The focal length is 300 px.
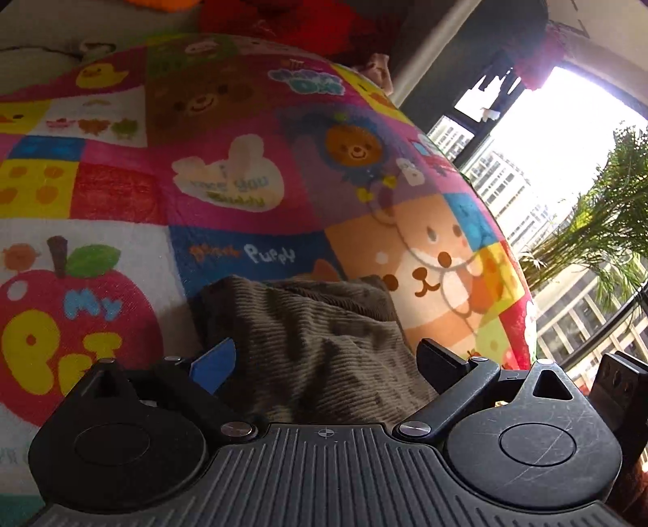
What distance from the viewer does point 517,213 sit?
215.6cm

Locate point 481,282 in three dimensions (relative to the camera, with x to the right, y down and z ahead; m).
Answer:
(0.222, 0.020, 0.393)

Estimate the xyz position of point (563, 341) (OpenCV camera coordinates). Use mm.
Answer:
(1757, 535, 1681)

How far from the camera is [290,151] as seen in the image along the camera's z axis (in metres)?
0.390

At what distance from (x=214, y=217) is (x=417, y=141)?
0.380 m

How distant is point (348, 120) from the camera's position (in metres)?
0.418

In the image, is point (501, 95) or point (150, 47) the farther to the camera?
point (501, 95)

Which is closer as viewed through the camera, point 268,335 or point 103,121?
point 268,335

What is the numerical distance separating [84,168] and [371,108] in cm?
44.8

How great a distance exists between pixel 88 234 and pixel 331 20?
0.826 meters

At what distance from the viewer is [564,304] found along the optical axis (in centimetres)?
175.5

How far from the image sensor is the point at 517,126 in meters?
2.103

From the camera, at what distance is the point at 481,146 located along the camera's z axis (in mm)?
2412

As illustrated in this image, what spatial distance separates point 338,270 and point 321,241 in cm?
4.3

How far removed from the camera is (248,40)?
1.639 feet

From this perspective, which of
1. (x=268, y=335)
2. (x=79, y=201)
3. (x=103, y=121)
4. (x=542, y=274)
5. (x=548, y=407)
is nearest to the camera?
(x=548, y=407)

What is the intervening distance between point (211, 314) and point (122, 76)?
1.844 ft

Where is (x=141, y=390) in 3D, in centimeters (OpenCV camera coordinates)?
(-5.8, 3.8, 7.7)

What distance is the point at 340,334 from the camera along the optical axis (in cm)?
21.5

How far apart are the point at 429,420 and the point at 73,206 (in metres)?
0.281

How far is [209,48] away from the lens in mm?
461

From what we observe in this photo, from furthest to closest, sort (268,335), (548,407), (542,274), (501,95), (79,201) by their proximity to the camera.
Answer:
1. (501,95)
2. (542,274)
3. (79,201)
4. (268,335)
5. (548,407)

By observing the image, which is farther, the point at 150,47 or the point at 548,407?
the point at 150,47
